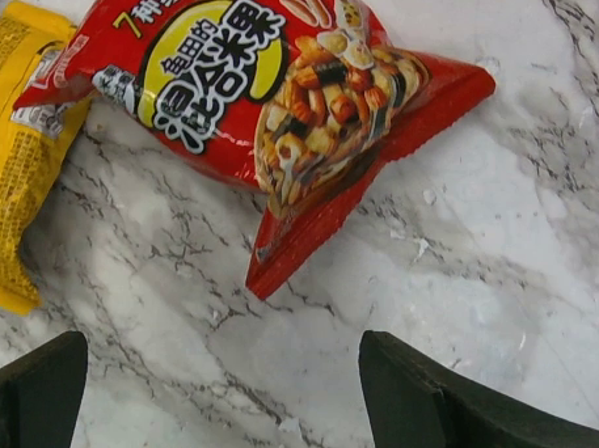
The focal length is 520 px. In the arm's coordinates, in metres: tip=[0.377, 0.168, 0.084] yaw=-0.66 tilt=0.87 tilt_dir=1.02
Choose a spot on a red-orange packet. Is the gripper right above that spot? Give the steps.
Red-orange packet: pixel (253, 64)
Going straight down, the gripper lands at: (247, 317)
Offset right in the picture ≈ 0.009 m
Offset up in the picture ≈ 0.080 m
Picture right, in the arm's axes = (cos(yaw), sin(yaw)) = (cos(-0.66), sin(-0.66)) = (0.790, -0.613)
Picture up, in the arm's axes = (-sin(yaw), cos(yaw)) = (0.613, 0.790)
Move = offset right × picture right + offset up × picture up = 0.009 × (0.790, -0.613) + 0.080 × (0.613, 0.790) = (0.056, 0.058) m
Target = tip + move = (0.377, 0.168) + (0.056, 0.058) = (0.433, 0.226) m
Distance to move = √(0.056² + 0.058²) = 0.081 m
Lined up (within 0.02 m)? 0.081 ≥ 0.02, so no
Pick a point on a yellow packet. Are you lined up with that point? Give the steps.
Yellow packet: pixel (3, 156)
Going straight down, the gripper lands at: (247, 317)
Offset right in the picture ≈ -0.086 m
Offset up in the picture ≈ 0.062 m
Picture right, in the arm's axes = (cos(yaw), sin(yaw)) = (cos(-0.66), sin(-0.66)) = (0.790, -0.613)
Picture up, in the arm's axes = (-sin(yaw), cos(yaw)) = (0.613, 0.790)
Move = offset right × picture right + offset up × picture up = -0.086 × (0.790, -0.613) + 0.062 × (0.613, 0.790) = (-0.030, 0.102) m
Target = tip + move = (0.377, 0.168) + (-0.030, 0.102) = (0.347, 0.270) m
Distance to move = √((-0.030)² + 0.102²) = 0.106 m
Lined up (within 0.02 m)? 0.106 ≥ 0.02, so no
